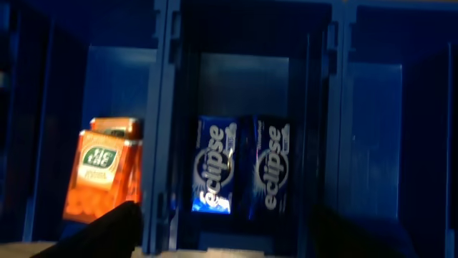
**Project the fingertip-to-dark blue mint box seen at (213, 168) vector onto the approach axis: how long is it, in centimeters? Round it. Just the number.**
7

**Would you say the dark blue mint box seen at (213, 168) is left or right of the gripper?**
left

